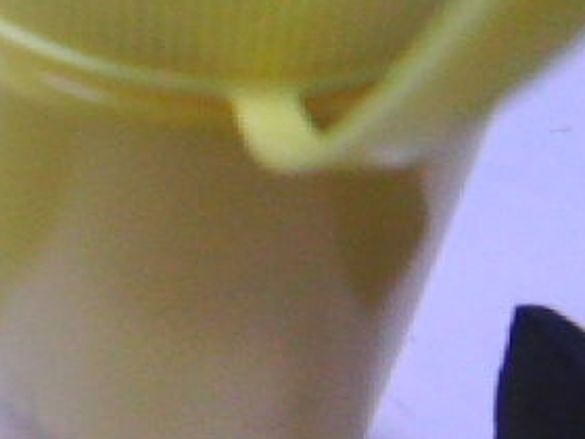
Query: Tell me if the spot at [186, 306] is nearer to the camera than 5 centimeters.
[a] Yes [b] No
Result: [b]
Query: How far does the spot at [579, 82] lie from the point of view of this shot?
[a] 19.0 centimeters [b] 30.6 centimeters
Result: [b]
Query: What's the range from the camera to the spot at [205, 381]?
[a] 2.7 centimeters [b] 5.3 centimeters [c] 1.4 centimeters [d] 10.5 centimeters
Result: [d]
